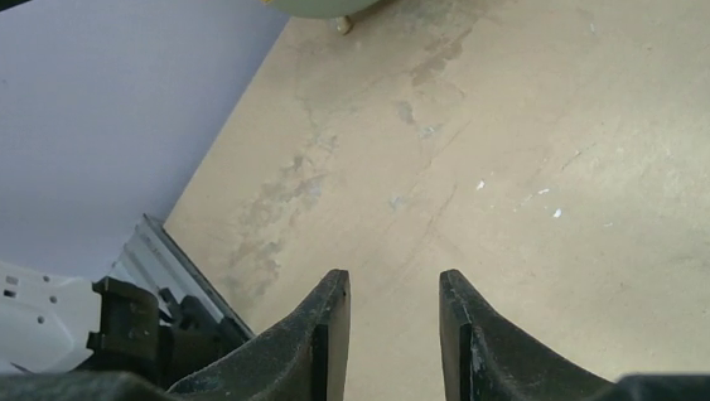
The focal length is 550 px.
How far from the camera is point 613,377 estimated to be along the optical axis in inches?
12.24

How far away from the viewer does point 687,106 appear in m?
0.345

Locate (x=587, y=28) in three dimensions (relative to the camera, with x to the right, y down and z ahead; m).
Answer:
(0.184, -0.136, 0.422)

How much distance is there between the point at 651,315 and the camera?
31.0 centimetres

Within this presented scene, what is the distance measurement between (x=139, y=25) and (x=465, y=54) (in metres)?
0.402

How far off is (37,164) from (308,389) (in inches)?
27.15

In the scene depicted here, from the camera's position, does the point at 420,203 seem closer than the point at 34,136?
Yes

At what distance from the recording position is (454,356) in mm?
109

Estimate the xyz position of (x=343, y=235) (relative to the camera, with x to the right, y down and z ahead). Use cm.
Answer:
(-0.9, 3.3, 50.9)

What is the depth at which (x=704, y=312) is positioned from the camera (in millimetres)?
292

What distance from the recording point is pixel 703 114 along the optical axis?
336 millimetres

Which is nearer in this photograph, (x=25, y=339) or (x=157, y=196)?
(x=25, y=339)

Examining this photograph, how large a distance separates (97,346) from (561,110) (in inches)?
15.52

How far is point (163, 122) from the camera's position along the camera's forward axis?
730 millimetres

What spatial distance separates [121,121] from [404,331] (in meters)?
0.473

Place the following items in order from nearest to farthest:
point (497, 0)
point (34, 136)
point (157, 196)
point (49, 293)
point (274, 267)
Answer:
point (49, 293) → point (497, 0) → point (274, 267) → point (34, 136) → point (157, 196)

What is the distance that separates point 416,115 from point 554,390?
1.489 feet

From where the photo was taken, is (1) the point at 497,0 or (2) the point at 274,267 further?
(2) the point at 274,267

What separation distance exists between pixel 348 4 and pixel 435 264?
0.999 ft

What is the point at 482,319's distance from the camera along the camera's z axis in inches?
4.03

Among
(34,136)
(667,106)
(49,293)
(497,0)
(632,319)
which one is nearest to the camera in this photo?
(632,319)

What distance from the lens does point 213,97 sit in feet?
2.474

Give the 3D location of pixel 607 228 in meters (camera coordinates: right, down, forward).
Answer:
(0.168, 0.019, 0.349)
